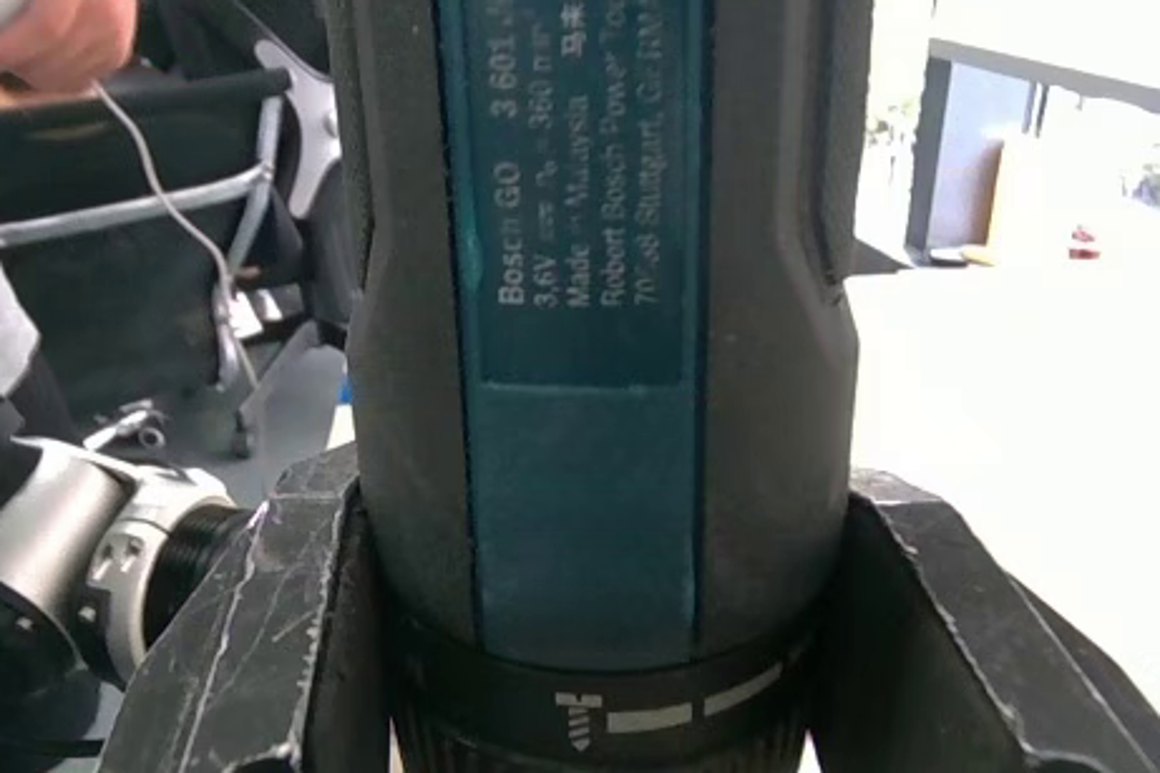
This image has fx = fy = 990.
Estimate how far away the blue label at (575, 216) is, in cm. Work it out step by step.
True size ≈ 1.5 cm
Opposite edges: (456, 216), (703, 216)
Apparent size = 703 - 456 = 247 px
Depth = focal length · true size / apparent size = 990 · 1.5 / 247 = 6.0 cm
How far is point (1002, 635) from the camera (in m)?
0.062
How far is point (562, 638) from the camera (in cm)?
6.9
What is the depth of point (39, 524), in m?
0.282
